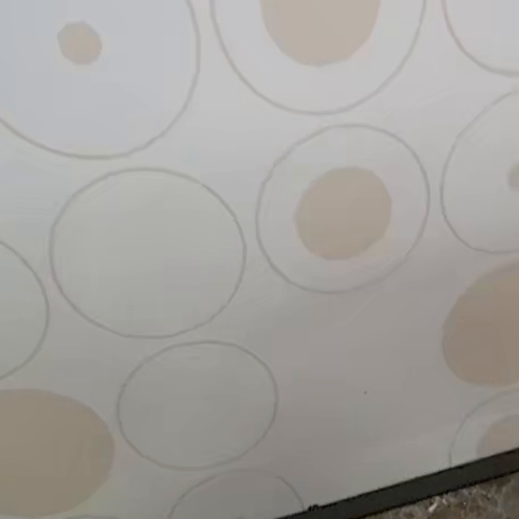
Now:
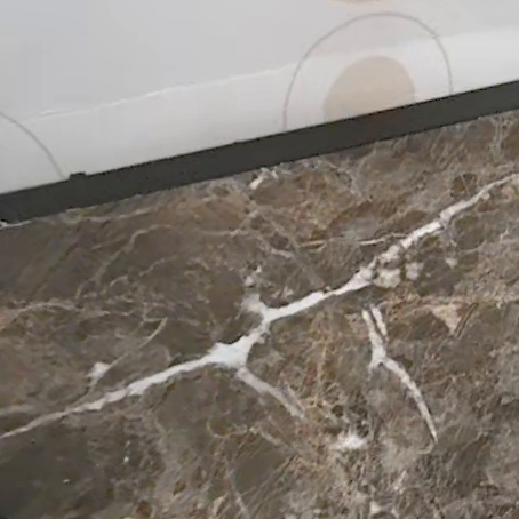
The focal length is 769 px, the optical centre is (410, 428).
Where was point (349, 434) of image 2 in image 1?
out of view
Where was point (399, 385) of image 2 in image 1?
out of view
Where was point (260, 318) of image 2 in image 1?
out of view
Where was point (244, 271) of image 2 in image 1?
out of view
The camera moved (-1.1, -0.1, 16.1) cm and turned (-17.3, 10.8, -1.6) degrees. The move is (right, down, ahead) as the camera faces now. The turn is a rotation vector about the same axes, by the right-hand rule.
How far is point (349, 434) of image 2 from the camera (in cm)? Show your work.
Same point in image 1: out of view, so can't triangulate
Estimated depth ≈ 34.1 cm
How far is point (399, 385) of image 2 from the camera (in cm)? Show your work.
Same point in image 1: out of view, so can't triangulate
Estimated depth ≈ 35.4 cm
